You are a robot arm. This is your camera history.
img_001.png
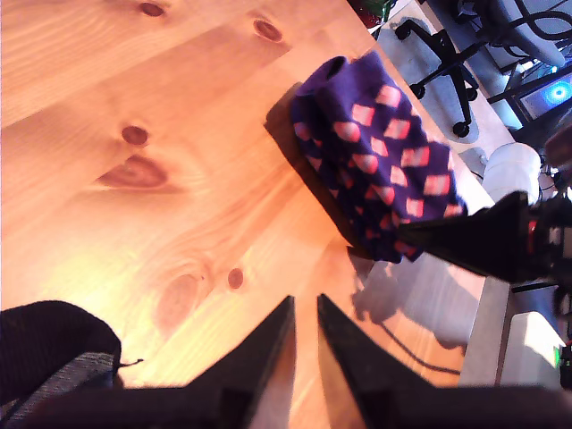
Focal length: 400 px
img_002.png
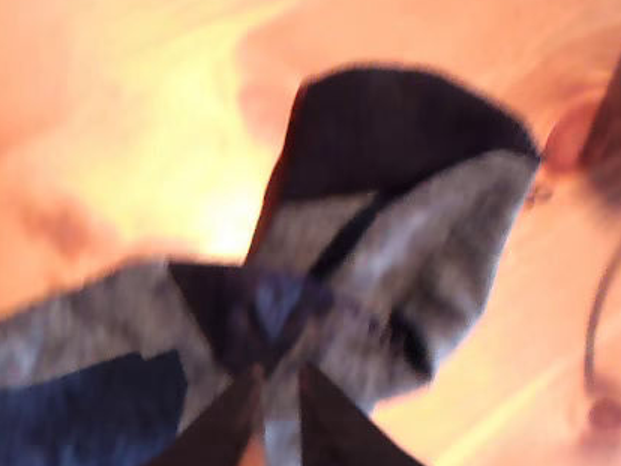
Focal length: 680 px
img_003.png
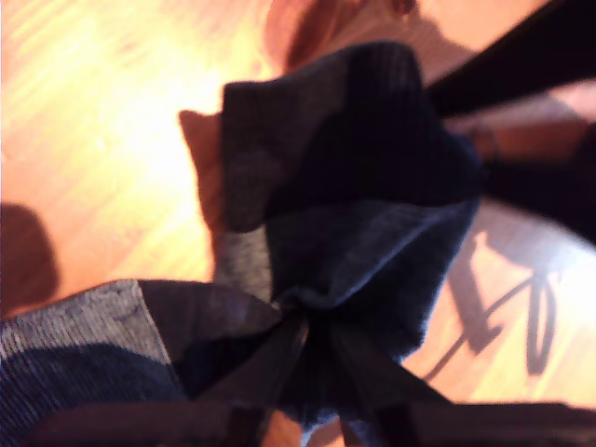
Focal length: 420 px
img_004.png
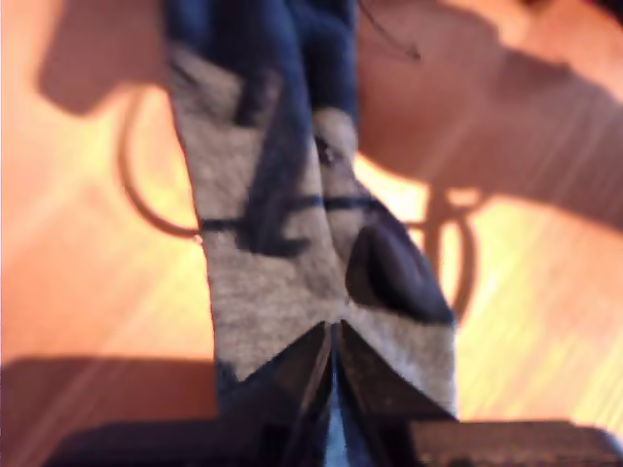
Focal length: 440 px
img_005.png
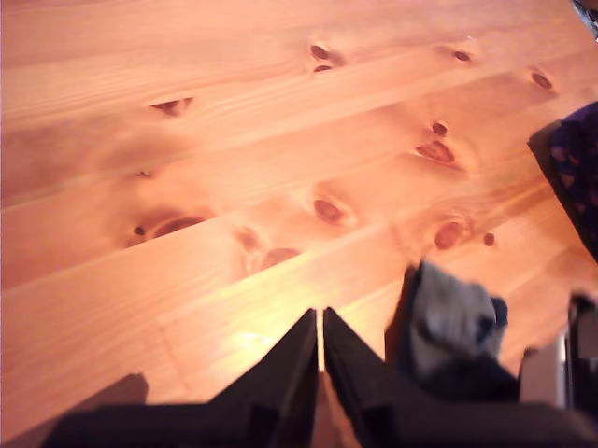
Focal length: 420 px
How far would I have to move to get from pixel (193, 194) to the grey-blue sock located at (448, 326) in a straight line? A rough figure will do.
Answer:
20 centimeters.
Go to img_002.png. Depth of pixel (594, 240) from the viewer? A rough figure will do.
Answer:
24 centimeters.
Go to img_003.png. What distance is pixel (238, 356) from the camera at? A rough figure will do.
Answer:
11 centimeters.
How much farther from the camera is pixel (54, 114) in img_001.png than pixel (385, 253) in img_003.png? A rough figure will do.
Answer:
11 centimeters.
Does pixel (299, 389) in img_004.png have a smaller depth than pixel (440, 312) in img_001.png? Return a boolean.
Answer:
True
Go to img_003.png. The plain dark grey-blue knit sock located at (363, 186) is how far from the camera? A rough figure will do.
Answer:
11 centimeters.
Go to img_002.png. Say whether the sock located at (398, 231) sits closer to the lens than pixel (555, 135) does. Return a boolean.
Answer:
True
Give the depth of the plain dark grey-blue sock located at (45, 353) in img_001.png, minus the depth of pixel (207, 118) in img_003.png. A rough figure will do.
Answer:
6 centimeters.
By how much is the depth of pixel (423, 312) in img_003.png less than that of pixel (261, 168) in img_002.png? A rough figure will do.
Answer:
7 centimeters.
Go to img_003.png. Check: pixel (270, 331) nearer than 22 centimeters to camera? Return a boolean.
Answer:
True
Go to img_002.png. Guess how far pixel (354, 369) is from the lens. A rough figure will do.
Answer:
18 centimeters.
